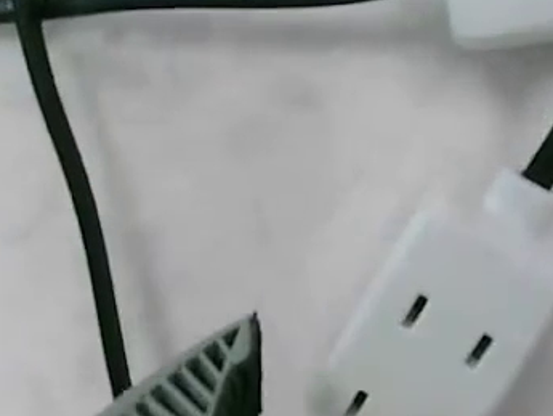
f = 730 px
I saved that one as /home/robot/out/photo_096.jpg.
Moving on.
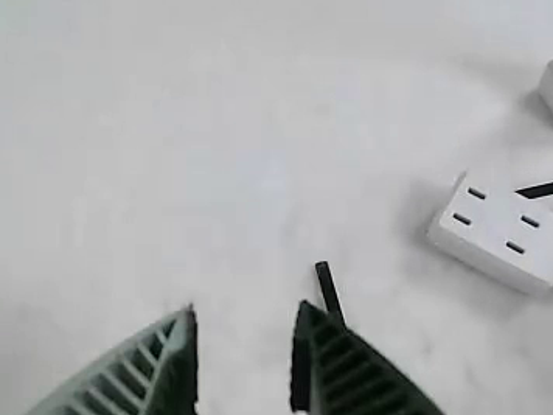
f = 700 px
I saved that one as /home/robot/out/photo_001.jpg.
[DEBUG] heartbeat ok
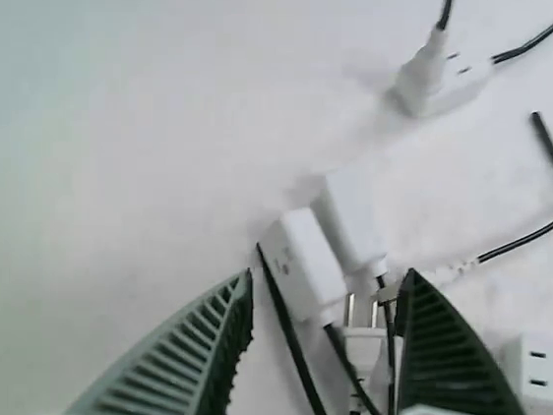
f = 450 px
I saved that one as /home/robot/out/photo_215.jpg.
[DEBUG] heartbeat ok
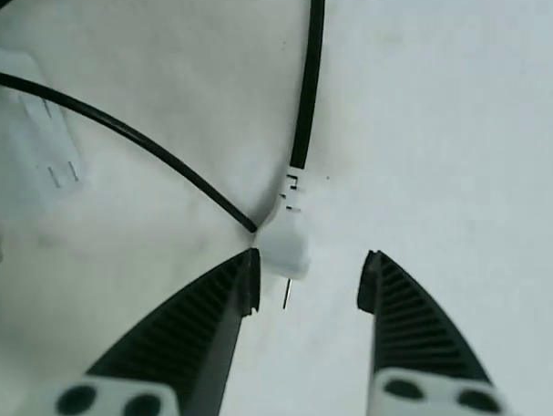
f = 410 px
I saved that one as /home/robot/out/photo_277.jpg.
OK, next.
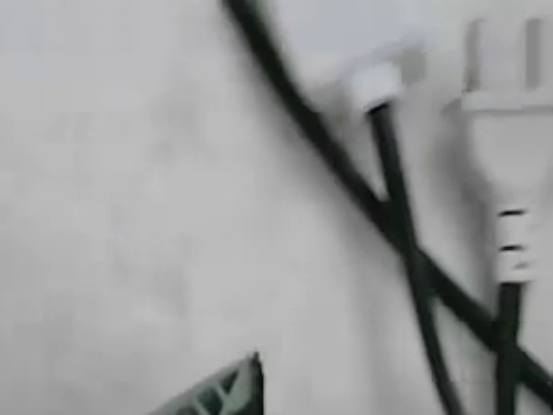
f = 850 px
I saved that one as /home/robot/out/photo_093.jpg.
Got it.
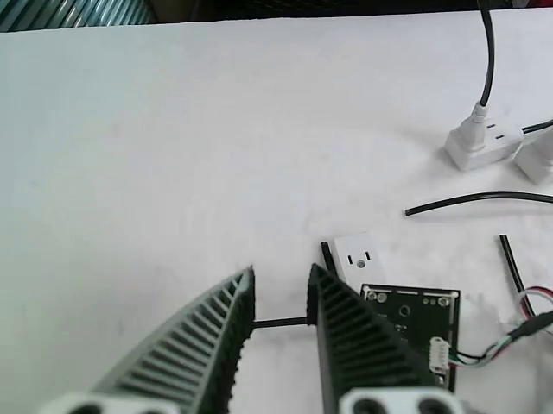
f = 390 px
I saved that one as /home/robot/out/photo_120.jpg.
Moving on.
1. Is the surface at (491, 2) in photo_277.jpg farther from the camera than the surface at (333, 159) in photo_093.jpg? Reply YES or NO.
NO.
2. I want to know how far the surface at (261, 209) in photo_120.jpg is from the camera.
Approx. 10.8 inches.
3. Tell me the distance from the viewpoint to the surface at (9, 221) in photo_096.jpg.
Approx. 5.5 inches.
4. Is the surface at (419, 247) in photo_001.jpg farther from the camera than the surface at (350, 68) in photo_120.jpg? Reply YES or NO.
NO.
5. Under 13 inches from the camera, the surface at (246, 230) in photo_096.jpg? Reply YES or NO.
YES.
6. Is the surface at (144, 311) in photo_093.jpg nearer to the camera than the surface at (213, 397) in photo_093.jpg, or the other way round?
The surface at (213, 397) in photo_093.jpg.
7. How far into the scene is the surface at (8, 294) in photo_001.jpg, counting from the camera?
Approx. 10.2 inches.
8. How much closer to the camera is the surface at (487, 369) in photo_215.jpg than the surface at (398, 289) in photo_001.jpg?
6.5 inches.
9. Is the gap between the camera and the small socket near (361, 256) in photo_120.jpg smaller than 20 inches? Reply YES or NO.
YES.
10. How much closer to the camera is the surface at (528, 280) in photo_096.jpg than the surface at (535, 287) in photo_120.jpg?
4.3 inches.
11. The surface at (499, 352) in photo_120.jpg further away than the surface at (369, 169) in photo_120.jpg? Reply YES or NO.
NO.
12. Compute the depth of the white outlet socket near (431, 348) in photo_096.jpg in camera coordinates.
Approx. 5.2 inches.
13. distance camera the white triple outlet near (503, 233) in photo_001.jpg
Approx. 9.8 inches.
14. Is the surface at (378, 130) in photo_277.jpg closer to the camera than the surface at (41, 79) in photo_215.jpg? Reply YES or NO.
YES.
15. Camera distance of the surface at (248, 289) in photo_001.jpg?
Approx. 10.2 inches.
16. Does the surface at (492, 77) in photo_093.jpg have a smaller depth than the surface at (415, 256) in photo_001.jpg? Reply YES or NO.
YES.
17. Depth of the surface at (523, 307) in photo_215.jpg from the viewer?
Approx. 8.3 inches.
